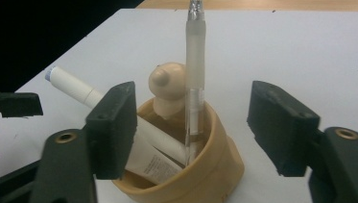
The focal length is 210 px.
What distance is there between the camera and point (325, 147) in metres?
0.068

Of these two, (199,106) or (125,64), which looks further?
(125,64)

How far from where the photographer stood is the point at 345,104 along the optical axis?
18.3 centimetres

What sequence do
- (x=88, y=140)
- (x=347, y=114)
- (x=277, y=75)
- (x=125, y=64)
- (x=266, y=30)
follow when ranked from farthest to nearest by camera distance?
(x=125, y=64), (x=266, y=30), (x=277, y=75), (x=347, y=114), (x=88, y=140)

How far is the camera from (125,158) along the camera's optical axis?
0.283 feet

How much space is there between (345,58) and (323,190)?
0.207 metres

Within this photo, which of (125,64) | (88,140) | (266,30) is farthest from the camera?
(125,64)

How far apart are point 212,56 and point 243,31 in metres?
0.064

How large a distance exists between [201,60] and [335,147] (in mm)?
79

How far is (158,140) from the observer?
0.144m

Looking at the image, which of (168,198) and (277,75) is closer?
(168,198)

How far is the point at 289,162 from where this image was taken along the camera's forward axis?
0.077 metres

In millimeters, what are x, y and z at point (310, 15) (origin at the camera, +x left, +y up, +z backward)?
(-176, 114, -276)

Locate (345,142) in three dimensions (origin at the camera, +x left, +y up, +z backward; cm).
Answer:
(-5.2, -1.3, -6.6)

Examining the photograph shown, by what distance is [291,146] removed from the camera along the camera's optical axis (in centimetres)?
7.5

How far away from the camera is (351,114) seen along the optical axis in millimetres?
176

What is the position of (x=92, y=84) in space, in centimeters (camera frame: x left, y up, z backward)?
(14.3, 2.7, -34.5)

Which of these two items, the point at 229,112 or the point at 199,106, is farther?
the point at 229,112

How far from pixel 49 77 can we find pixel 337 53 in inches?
10.61

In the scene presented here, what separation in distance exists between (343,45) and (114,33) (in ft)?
1.344

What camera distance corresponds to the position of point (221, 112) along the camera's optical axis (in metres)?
0.222

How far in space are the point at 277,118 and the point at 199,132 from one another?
0.060 m

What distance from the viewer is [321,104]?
7.50 inches
